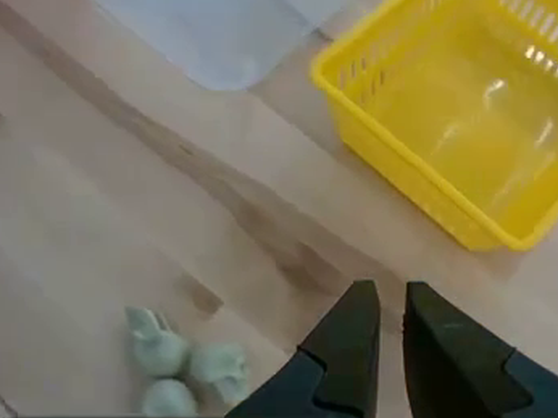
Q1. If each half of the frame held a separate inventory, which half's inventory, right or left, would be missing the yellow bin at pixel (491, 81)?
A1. left

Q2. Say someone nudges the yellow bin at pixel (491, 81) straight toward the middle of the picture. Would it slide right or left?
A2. left

